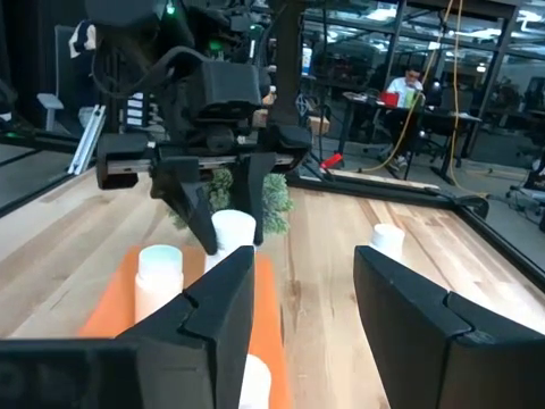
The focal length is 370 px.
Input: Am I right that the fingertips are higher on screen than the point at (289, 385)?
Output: yes
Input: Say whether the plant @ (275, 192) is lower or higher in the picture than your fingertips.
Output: higher
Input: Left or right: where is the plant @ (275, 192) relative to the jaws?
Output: left
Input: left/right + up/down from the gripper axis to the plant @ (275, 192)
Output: 1.3 cm to the left, 7.8 cm down
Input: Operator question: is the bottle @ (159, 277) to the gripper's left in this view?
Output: yes
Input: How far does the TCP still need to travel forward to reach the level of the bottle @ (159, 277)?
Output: 16.8 cm
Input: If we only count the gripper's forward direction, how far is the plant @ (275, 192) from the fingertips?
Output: 29.5 cm
